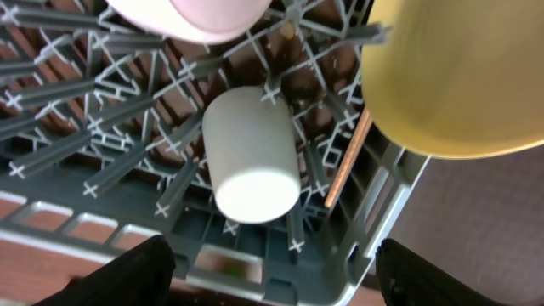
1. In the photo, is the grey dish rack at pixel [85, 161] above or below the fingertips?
The grey dish rack at pixel [85, 161] appears above the fingertips in the photo.
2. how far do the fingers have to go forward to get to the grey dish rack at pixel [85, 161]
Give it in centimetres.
Looks like 18.4 centimetres.
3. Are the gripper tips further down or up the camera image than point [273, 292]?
The gripper tips are further up in the camera image.
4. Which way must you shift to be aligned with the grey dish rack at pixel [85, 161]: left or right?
left
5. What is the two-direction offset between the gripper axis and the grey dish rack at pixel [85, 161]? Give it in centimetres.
Move the gripper 19.8 centimetres left and 6.3 centimetres down.
